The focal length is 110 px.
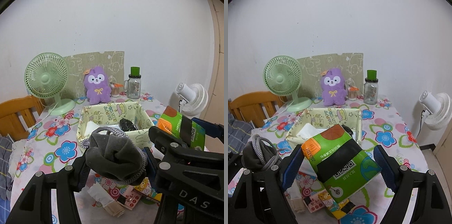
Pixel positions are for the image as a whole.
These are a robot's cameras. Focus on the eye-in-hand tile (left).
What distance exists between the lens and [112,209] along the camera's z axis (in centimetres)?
15.0

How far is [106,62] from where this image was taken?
603 millimetres

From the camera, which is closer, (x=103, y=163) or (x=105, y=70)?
(x=103, y=163)

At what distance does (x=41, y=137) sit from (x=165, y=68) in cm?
88.3

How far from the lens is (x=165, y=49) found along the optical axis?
1.995 feet

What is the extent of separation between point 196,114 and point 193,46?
2.085 ft

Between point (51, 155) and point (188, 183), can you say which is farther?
point (51, 155)

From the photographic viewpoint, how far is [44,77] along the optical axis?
1.168 feet

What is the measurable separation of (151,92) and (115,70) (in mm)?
328

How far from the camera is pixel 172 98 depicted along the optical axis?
2.772 ft

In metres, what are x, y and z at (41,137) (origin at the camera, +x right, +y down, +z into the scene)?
(-0.295, 0.097, 0.365)

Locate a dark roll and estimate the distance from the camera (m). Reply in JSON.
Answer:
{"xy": [127, 125], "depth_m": 0.344}

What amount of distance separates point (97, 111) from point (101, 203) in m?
0.279

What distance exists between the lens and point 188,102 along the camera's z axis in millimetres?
669

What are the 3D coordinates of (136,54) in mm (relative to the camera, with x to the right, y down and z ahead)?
(151, -378, 605)

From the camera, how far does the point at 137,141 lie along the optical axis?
0.249m

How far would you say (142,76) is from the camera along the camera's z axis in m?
0.693

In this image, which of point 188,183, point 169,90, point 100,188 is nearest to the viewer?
point 188,183
